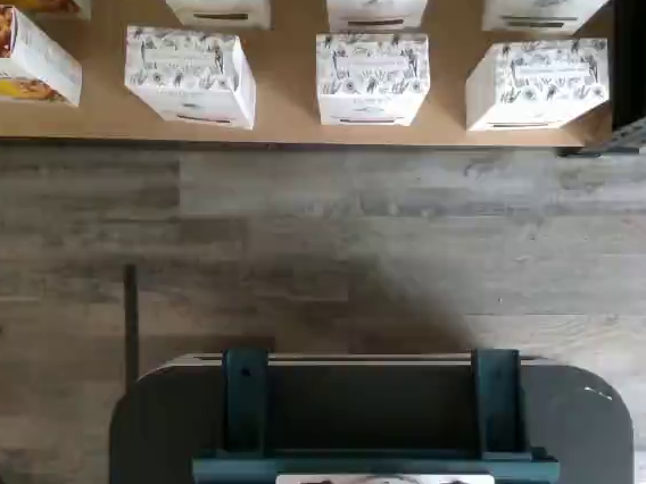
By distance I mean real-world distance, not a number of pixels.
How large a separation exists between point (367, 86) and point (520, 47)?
170mm

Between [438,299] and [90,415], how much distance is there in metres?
0.539

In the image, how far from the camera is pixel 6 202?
1021 mm

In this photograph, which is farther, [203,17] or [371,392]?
[203,17]

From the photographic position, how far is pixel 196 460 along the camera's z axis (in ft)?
1.971

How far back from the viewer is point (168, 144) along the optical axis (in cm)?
102.1

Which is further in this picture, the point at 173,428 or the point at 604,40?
the point at 604,40

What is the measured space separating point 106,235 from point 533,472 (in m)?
0.696

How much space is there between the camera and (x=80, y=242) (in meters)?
1.016

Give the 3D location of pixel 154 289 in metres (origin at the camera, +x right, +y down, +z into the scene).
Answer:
(-0.249, 0.070, 1.011)

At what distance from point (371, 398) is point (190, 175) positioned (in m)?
0.505

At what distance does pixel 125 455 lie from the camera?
0.665m

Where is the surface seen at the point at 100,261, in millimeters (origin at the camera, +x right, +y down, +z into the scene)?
(-328, 30, 1014)

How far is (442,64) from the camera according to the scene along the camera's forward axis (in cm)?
95.1

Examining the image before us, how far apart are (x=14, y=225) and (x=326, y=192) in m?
0.465

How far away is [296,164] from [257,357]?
441 millimetres

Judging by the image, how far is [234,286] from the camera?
100.8 cm

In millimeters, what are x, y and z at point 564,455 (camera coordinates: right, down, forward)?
(228, 201, 645)

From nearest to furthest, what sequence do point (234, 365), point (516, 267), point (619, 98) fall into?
point (234, 365), point (619, 98), point (516, 267)

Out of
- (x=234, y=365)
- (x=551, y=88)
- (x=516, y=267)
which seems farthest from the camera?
(x=516, y=267)

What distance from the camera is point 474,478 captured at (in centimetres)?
55.8

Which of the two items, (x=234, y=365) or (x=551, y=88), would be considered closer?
(x=234, y=365)

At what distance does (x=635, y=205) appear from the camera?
0.995m
